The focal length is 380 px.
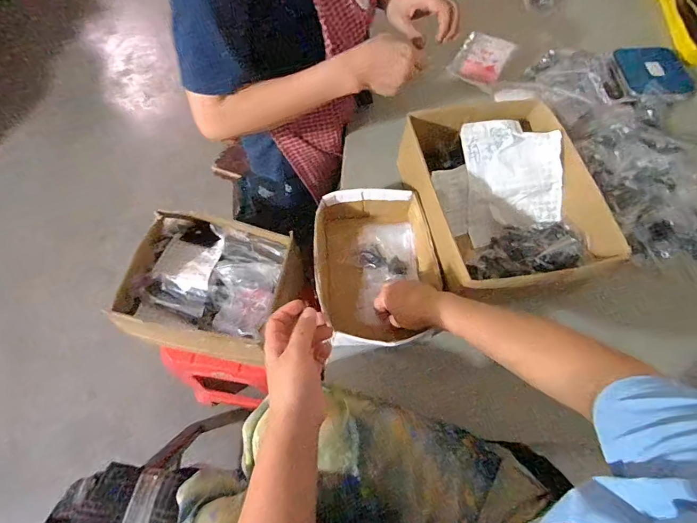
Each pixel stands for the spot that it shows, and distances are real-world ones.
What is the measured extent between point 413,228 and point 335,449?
1.240 ft

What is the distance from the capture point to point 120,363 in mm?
1539

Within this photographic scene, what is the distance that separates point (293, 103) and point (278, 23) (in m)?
0.11

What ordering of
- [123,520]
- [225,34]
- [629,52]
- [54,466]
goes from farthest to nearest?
[54,466]
[629,52]
[123,520]
[225,34]

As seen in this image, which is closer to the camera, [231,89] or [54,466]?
[231,89]

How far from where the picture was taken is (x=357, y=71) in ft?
1.93

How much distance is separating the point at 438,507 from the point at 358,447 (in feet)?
0.37

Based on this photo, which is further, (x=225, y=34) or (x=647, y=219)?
(x=647, y=219)

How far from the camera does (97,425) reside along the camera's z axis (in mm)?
1459

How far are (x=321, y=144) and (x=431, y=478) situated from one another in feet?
1.98

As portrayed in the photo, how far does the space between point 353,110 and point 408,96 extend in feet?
0.36

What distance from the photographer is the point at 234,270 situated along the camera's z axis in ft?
2.61

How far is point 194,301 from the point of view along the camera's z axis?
2.501 ft

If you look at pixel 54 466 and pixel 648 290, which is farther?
pixel 54 466

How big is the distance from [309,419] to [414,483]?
0.17 metres

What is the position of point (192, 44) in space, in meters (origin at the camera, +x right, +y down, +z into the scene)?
(-0.215, -0.299, 0.529)

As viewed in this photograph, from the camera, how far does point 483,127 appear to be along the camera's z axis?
66.6 centimetres

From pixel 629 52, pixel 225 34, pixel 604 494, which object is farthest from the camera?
pixel 629 52

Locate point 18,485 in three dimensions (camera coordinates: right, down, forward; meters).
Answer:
(-1.133, 0.769, 1.322)

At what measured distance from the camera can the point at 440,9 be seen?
61.8cm

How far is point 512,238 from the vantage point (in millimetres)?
649

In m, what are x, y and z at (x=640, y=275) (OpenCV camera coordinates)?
(0.519, 0.024, 0.684)

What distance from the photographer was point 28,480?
1.33m
